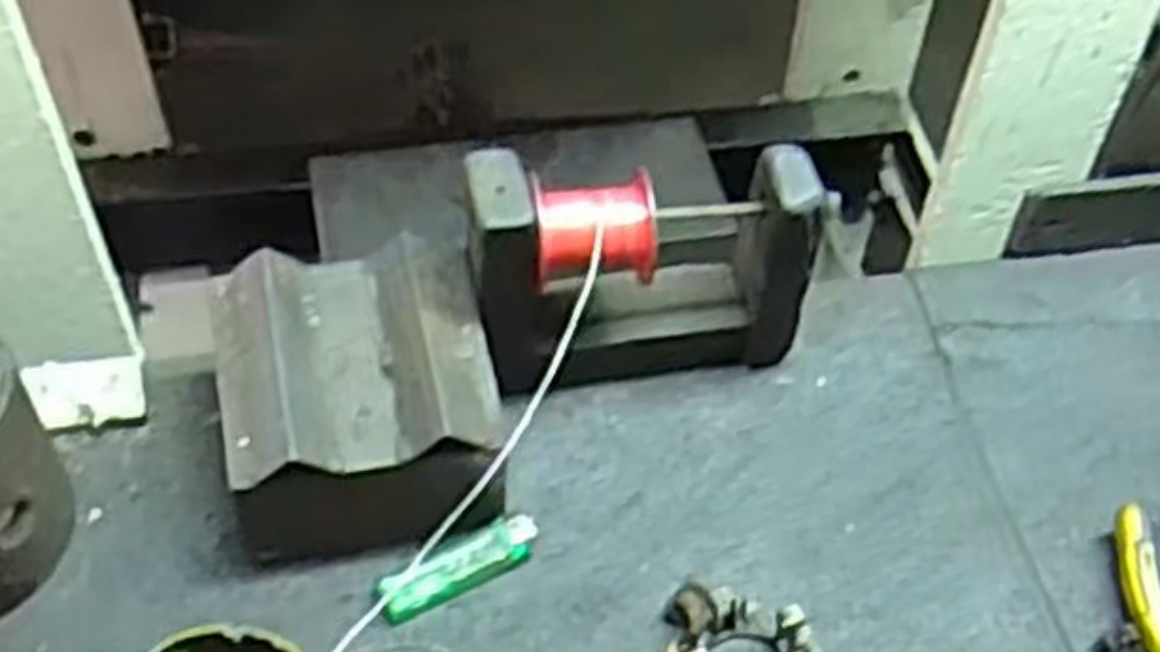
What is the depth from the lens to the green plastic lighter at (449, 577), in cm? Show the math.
Edges: (380, 607), (537, 528)
Actual span across the view ≈ 8.3 cm
Span in the image = √((537 - 380)² + (607 - 528)²) = 176 px
Focal length ≈ 1330 px
Depth = focal length × actual span / span in the image = 1330 × 8.3 / 176 = 62.7 cm
